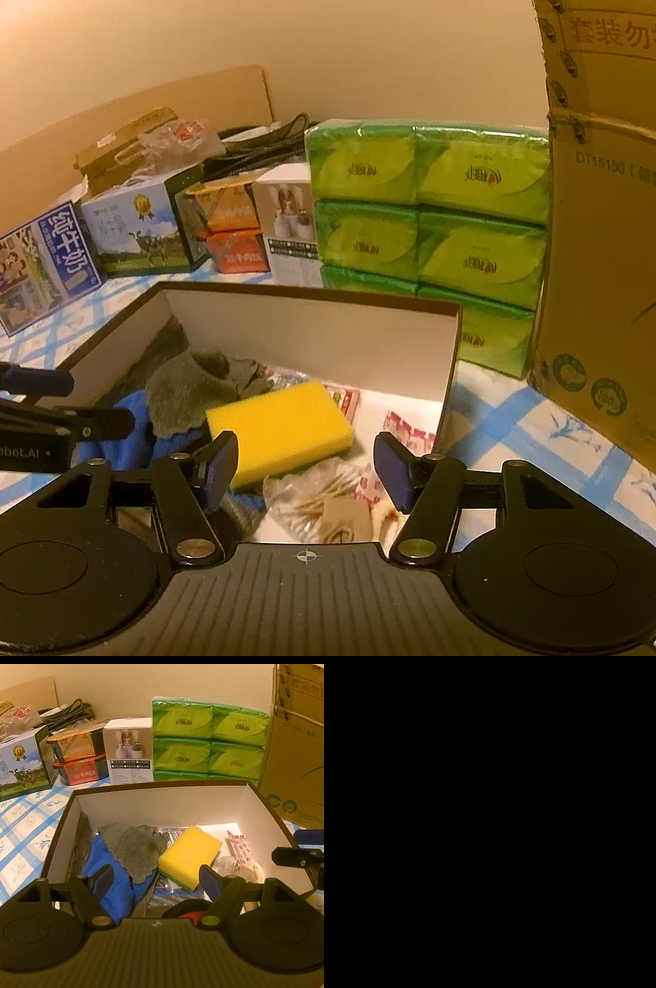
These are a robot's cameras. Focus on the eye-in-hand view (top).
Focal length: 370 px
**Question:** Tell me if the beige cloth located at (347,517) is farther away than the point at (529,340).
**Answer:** No

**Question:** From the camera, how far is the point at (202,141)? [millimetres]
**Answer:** 1078 mm

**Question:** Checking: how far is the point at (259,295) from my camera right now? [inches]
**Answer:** 14.6 in

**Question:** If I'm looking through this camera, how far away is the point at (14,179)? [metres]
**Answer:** 1.034 m

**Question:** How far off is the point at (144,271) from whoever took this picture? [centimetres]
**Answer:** 75.9 cm

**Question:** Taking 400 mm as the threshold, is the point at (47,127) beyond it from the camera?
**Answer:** Yes

